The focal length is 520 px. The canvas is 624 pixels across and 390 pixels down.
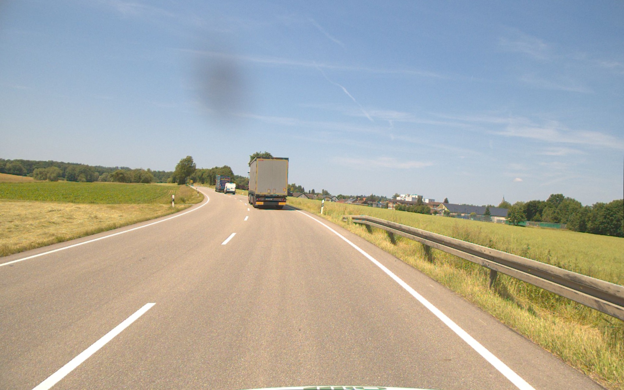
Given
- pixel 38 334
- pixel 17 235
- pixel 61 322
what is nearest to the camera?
pixel 38 334

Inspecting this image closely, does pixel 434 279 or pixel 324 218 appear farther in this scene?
pixel 324 218

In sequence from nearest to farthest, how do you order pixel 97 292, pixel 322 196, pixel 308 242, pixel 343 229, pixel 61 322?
pixel 61 322
pixel 97 292
pixel 308 242
pixel 343 229
pixel 322 196

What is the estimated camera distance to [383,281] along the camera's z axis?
30.1 ft

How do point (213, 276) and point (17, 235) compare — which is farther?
point (17, 235)

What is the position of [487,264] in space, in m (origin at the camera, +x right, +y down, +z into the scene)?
(2.79, 1.13, 8.58)

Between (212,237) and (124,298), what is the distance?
32.6 feet

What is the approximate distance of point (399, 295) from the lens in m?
7.82

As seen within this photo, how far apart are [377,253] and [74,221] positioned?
25340 mm

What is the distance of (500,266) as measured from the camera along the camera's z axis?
8122 mm

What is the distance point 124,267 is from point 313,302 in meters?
4.82

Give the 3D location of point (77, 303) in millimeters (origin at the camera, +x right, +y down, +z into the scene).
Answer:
(-3261, 1444, 7127)

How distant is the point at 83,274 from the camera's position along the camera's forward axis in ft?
31.4

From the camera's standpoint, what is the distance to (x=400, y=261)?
1189 cm

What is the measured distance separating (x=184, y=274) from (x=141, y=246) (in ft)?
16.6

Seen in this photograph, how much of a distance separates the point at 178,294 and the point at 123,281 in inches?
60.9

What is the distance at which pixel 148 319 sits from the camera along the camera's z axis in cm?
632

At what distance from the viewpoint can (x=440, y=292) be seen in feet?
26.9

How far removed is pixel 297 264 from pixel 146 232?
366 inches

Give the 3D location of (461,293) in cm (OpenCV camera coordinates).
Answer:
(229, 153, 830)

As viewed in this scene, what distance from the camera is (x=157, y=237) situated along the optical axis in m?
17.3

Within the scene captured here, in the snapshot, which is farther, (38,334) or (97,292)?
(97,292)

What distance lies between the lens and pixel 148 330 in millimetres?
5797
